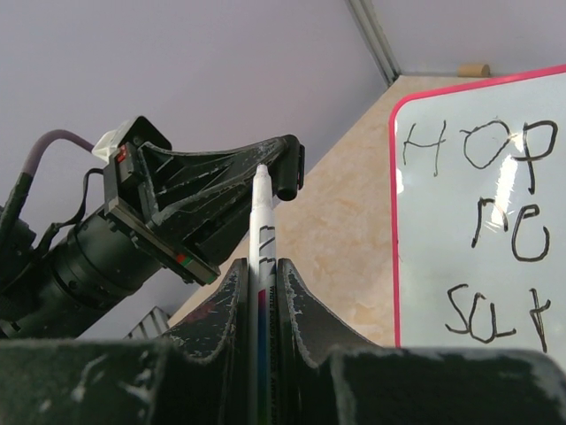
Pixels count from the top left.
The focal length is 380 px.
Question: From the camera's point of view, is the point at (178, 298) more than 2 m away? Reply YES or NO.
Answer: NO.

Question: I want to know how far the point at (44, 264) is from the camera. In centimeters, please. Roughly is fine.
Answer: 24 cm.

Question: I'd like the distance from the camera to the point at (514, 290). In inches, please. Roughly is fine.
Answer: 13 in.

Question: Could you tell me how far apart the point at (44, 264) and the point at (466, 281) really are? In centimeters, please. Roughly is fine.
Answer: 34 cm.

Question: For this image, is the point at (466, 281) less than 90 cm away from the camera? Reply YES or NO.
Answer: YES.

